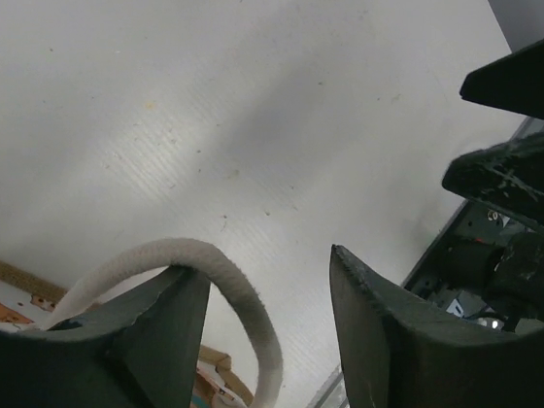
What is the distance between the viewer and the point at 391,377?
0.07 meters

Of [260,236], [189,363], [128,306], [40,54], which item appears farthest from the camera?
[260,236]

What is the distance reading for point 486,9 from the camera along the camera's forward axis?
1.546 feet

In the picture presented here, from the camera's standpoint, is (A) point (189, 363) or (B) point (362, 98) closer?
(A) point (189, 363)

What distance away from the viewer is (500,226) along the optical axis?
19.99 inches

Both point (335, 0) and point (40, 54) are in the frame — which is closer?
point (40, 54)

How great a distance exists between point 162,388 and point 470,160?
0.12m

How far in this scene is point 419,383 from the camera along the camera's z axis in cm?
6.1

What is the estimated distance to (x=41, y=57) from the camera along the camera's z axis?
0.899 ft

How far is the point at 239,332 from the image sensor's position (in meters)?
0.36

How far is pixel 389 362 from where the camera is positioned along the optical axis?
75 mm

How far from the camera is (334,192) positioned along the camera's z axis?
39.5 centimetres

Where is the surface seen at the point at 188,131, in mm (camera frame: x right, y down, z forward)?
(-71, -62, 325)

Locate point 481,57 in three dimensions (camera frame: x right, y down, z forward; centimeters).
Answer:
(26.2, -18.3, 47.4)

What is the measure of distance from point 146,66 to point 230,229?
0.508 ft

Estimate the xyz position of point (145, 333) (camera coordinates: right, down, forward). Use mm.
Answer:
(-26, 27, 79)

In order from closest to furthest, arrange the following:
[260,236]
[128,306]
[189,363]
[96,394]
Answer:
[96,394] → [128,306] → [189,363] → [260,236]

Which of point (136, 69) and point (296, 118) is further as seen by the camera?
point (296, 118)

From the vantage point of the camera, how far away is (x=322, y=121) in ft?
1.25

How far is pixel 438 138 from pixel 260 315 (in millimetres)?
405

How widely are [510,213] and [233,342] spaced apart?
28.7 centimetres

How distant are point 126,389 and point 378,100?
1.300 feet

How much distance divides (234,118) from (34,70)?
156mm
